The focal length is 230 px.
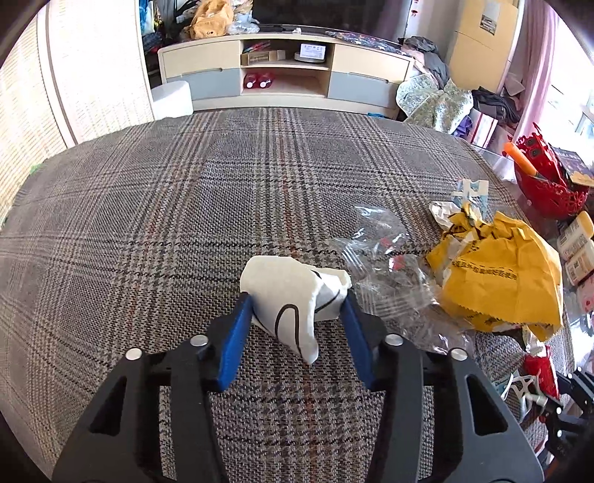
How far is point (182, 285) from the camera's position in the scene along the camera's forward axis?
143 mm

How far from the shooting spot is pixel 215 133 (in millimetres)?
259

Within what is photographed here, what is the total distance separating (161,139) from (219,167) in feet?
0.427

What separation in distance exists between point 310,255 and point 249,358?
0.083 meters

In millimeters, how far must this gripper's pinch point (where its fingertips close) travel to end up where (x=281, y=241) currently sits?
54

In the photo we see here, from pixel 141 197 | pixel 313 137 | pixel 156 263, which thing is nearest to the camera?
pixel 156 263

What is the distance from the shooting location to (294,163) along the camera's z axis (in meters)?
0.228

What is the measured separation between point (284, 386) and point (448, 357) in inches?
3.59

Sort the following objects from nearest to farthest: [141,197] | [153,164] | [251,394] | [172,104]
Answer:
1. [251,394]
2. [141,197]
3. [153,164]
4. [172,104]

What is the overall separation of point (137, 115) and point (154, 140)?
2.191 feet

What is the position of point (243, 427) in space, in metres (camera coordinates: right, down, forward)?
(-0.031, 0.107, 0.095)

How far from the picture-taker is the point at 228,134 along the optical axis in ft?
0.847

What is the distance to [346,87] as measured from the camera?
3.546 feet

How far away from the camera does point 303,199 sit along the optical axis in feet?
0.651

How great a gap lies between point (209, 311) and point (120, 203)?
0.521ft

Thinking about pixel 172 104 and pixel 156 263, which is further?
pixel 172 104

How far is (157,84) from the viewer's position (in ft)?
3.218

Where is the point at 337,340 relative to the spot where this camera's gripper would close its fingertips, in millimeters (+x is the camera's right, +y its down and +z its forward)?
(25, 28, 1)

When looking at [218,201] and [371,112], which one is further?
[371,112]

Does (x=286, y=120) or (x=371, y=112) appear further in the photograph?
(x=371, y=112)

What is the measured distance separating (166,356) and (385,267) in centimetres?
10.9

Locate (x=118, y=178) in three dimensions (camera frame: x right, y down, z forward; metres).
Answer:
(-0.215, -0.074, 0.205)

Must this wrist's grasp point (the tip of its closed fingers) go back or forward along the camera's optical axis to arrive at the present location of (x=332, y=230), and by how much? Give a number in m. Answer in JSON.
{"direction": "forward", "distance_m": 0.050}

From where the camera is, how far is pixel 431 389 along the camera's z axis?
11.0cm

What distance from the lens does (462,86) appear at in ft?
3.322

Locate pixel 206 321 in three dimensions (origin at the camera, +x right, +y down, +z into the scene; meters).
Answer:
(-0.058, 0.052, 0.131)

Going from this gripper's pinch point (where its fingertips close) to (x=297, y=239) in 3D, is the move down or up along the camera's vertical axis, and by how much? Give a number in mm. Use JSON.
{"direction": "up", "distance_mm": 35}
